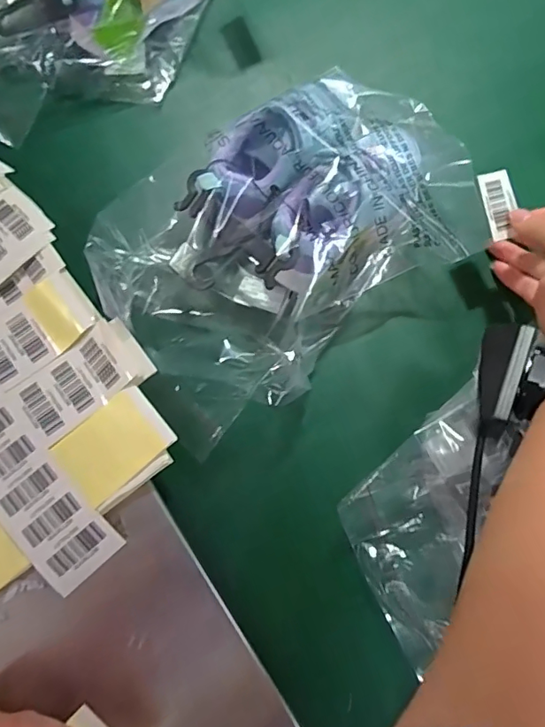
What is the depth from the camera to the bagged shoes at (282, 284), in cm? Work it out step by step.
Edges: (144, 351), (454, 135)
True size across the line of sight ~ 29.4 cm
Apparent size = sqrt((454 - 144)**2 + (351 - 135)**2) = 378 px
Focal length ~ 510 px
Depth = focal length * true size / apparent size = 510 * 29.4 / 378 = 39.7 cm
